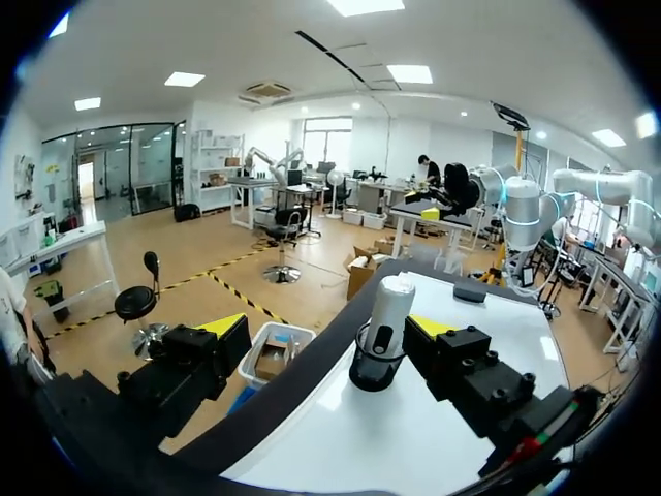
Operator: quick q: the eraser near x=470, y=292 under 1 metre from the cam? Write 1 for yes and 0 for no.
Robot: 1
Operator: quick q: the probe near x=389, y=313 under 0.2 metres from the cam? Write 1 for yes and 0 for no.
Robot: 0
Operator: quick q: the surface at x=389, y=412 under 0.1 metres from the cam? Write 1 for yes and 0 for no.
Robot: 0
Operator: quick q: the surface at x=389, y=116 under 2 metres from the cam? Write 1 for yes and 0 for no.
Robot: 0
